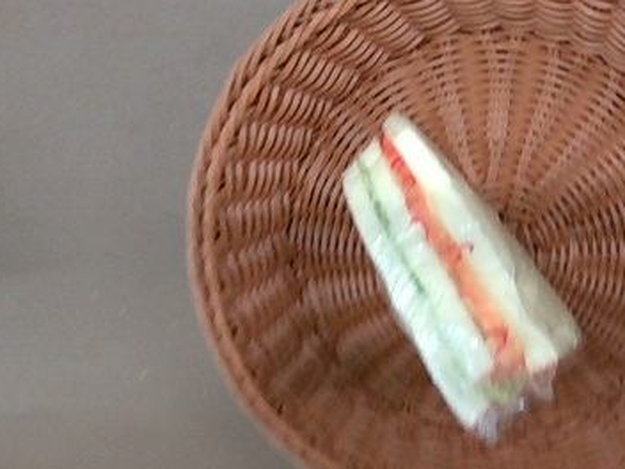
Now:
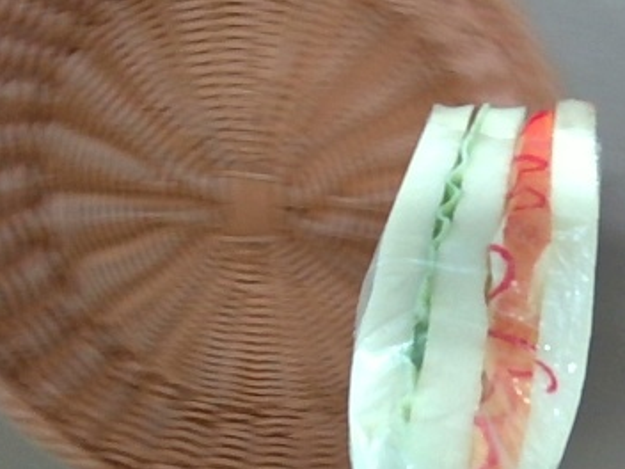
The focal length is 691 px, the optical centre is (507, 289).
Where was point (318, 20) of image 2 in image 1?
[521, 78]
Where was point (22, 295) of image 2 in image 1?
[306, 378]
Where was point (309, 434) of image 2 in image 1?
[572, 439]
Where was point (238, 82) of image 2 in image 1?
[459, 149]
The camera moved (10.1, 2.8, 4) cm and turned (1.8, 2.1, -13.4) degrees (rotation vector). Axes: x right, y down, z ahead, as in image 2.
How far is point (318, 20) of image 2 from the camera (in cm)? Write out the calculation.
In image 1: (521, 78)
Lens distortion: small
Corrected for the turn = (521, 78) rotated by (-1.8, -2.1, 13.4) degrees = (541, 108)
Parallax in x = 541 - 318 = 223 px
Pixels from centre = 541 - 507 = 34 px
Depth = (focal length × move right - pixels from centre × move ahead) / parallax = (691 × 10.1 - 34 × 4) / 223 = (6979.1 - 136) / 223 = 6843.1 / 223 = 30.7 cm
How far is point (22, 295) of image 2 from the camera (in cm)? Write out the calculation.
In image 1: (306, 378)
Lens distortion: small
Corrected for the turn = (306, 378) rotated by (-1.8, -2.1, 13.4) degrees = (260, 348)
Parallax in x = 260 - 22 = 238 px
Pixels from centre = 260 - 507 = -247 px
Depth = (focal length × move right - pixels from centre × move ahead) / parallax = (691 × 10.1 - (-247) × 4) / 238 = (6979.1 - (-988)) / 238 = 7967.1 / 238 = 33.5 cm
